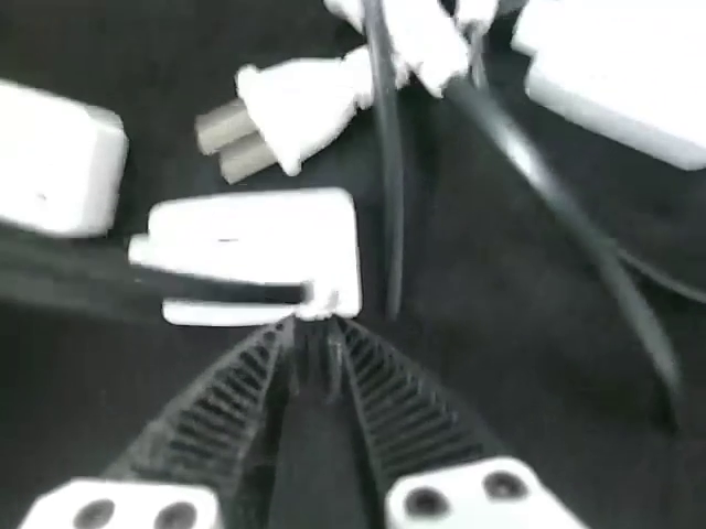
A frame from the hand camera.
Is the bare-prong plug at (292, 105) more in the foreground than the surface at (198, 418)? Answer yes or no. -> no
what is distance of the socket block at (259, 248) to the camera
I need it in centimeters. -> 12.9 centimeters
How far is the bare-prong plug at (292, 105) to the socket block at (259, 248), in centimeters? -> 3.7 centimeters
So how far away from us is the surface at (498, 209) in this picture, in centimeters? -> 13.5 centimeters
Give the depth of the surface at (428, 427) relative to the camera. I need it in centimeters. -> 9.2 centimeters
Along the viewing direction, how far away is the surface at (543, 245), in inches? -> 5.3 inches
